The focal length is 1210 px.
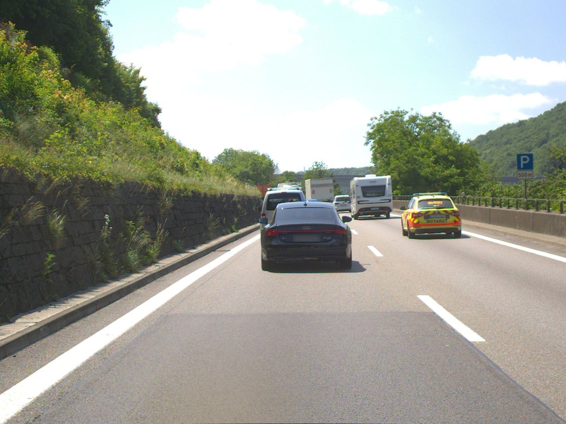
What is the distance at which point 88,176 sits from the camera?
20.6 metres

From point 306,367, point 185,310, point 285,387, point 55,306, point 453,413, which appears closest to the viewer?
point 453,413

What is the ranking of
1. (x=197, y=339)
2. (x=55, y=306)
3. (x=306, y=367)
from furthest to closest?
(x=55, y=306) > (x=197, y=339) > (x=306, y=367)

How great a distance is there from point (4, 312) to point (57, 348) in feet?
3.87

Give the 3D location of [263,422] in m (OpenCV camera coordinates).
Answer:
(-0.13, 1.44, 8.31)

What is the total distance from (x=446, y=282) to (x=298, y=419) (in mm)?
13672

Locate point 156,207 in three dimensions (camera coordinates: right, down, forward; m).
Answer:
(-2.90, -0.10, 27.74)

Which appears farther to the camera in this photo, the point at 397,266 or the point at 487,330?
the point at 397,266

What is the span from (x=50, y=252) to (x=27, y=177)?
106 centimetres

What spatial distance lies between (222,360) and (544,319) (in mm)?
5442

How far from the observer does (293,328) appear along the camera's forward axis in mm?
14297

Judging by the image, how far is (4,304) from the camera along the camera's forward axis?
1327 centimetres

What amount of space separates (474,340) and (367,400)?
4.18 meters

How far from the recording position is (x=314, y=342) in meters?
12.7

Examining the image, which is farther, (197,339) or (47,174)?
(47,174)

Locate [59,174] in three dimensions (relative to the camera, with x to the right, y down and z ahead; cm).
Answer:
(-337, -56, 1831)

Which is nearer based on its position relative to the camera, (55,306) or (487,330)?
(487,330)

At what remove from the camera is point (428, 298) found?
1839cm

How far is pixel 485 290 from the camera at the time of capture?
19.7 m

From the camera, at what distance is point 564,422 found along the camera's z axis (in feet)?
27.1

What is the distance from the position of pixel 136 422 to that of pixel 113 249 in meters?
12.4

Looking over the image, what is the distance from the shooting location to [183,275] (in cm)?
2405

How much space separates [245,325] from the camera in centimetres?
1437
